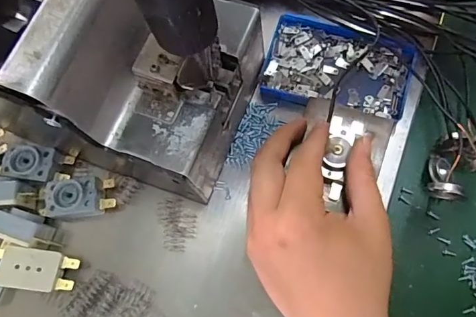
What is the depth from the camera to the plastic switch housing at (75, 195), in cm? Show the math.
Edge pixels: (42, 209), (117, 203)
Actual size across the line of sight ≈ 5.6 cm
Size in pixels = √((117 − 42)² + (209 − 203)²) = 75 px
Focal length ≈ 410 px
Depth = focal length × actual size / size in pixels = 410 × 5.6 / 75 = 30.6 cm
